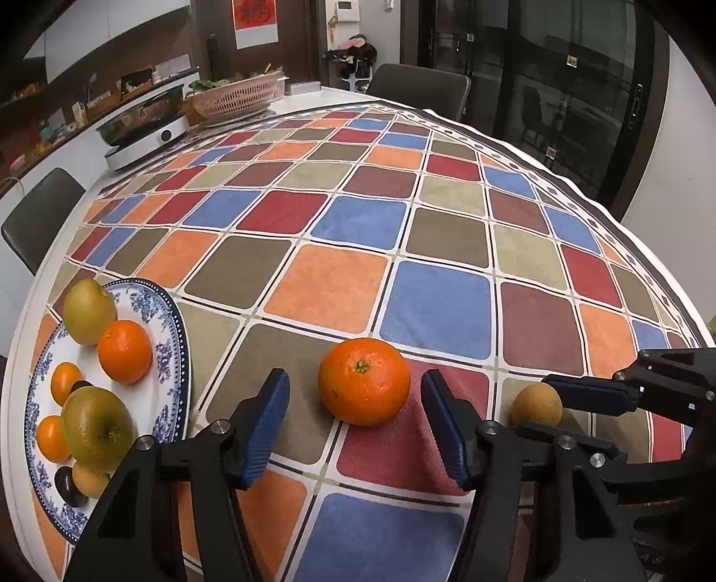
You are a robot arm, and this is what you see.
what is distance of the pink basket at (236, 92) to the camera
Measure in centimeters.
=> About 43.0 centimeters
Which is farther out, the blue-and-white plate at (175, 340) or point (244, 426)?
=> The blue-and-white plate at (175, 340)
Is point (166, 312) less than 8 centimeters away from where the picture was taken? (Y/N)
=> N
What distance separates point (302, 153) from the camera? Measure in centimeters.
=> About 32.5 centimeters
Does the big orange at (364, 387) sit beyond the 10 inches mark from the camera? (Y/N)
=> N
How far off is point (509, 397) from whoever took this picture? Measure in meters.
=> About 0.127 meters
